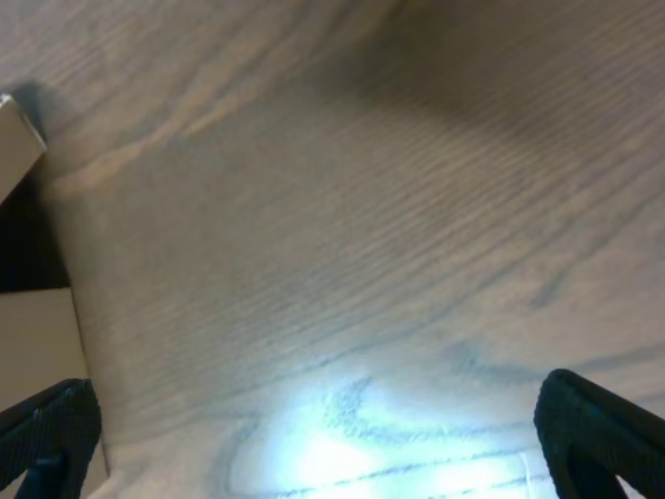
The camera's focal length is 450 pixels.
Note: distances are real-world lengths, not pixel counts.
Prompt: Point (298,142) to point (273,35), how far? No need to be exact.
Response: roughly 3 inches

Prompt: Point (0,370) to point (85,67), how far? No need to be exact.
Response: roughly 8 inches

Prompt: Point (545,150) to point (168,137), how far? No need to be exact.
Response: roughly 9 inches

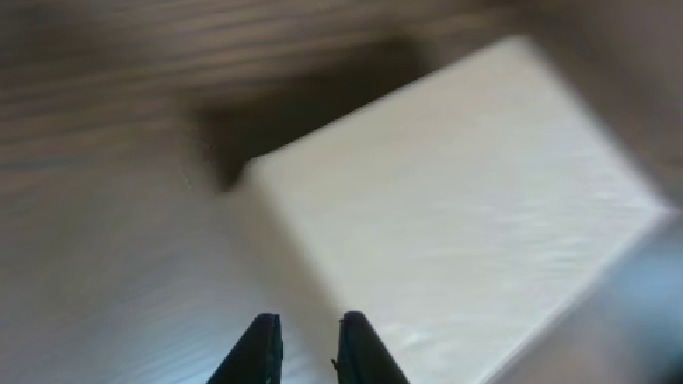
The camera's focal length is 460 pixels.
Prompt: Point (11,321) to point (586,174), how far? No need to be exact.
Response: roughly 13 inches

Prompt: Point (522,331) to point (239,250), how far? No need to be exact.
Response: roughly 7 inches

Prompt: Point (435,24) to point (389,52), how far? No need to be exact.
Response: roughly 2 inches

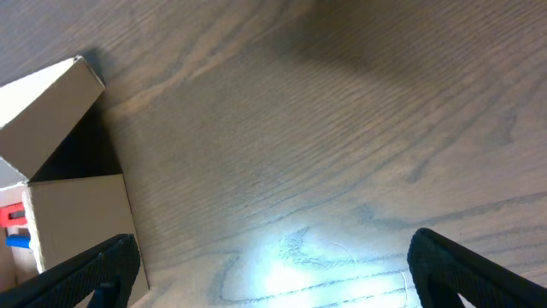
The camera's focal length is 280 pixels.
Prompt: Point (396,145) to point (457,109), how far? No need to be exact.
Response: roughly 2 inches

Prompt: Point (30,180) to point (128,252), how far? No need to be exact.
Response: roughly 8 inches

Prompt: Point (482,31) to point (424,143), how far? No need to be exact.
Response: roughly 4 inches

